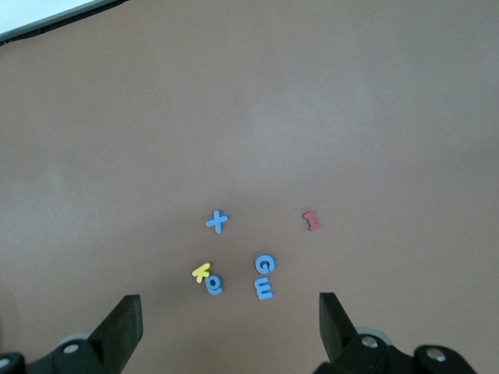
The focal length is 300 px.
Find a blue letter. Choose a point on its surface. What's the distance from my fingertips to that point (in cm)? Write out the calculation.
Where the fingertips would meet: pixel (231, 298), depth: about 16.4 cm
Blue letter: pixel (263, 264), depth: about 51.0 cm
Ahead = object depth - fingertip depth = 51.0 - 16.4 = 34.6 cm
Right of the fingertips: about 3.2 cm
Down from the fingertips: about 6.9 cm
Total distance = sqrt(ahead^2 + right^2 + down^2) = sqrt(34.6^2 + 3.2^2 + 6.9^2) = 35.4 cm
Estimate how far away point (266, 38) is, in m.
0.489
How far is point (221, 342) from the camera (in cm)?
52.6
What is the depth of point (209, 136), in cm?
50.1
